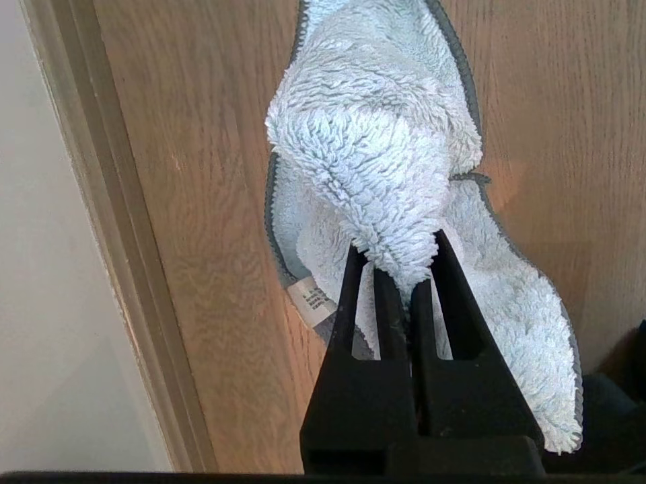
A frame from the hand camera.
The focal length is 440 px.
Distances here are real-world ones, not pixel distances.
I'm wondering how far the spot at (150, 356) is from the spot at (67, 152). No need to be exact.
250 millimetres

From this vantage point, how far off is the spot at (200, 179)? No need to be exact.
501 millimetres

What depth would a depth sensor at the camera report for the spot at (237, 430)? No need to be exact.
662 millimetres

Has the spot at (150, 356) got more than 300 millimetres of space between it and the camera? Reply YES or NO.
YES

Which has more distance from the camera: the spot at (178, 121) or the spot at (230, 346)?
The spot at (230, 346)

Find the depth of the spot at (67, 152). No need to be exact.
415 millimetres

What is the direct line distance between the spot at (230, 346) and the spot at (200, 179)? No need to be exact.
231 millimetres

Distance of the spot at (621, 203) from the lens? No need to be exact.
447 millimetres

